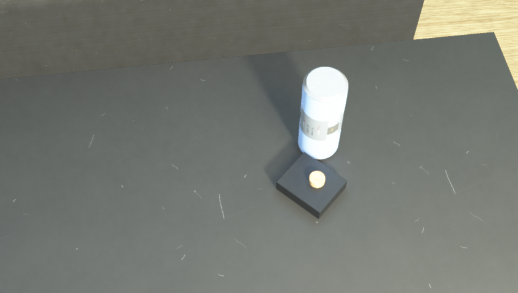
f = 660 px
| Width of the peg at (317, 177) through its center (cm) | 2 |
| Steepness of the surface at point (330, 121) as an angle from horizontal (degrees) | 90 |
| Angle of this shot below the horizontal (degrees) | 58 |
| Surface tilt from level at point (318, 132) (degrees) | 90 |
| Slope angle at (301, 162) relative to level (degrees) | 0 |
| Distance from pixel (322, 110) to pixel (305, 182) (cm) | 11 |
